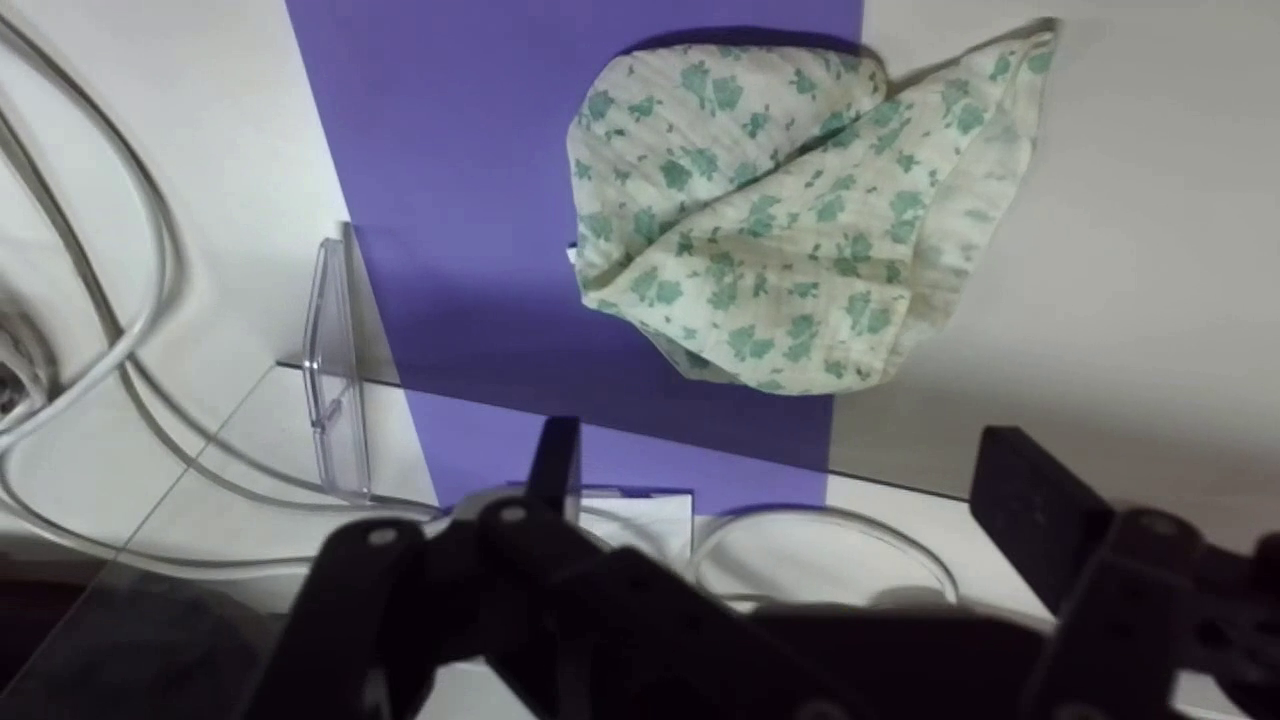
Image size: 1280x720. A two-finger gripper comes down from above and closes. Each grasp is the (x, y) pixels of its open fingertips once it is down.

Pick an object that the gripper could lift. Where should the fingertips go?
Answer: [[284, 354], [381, 377]]

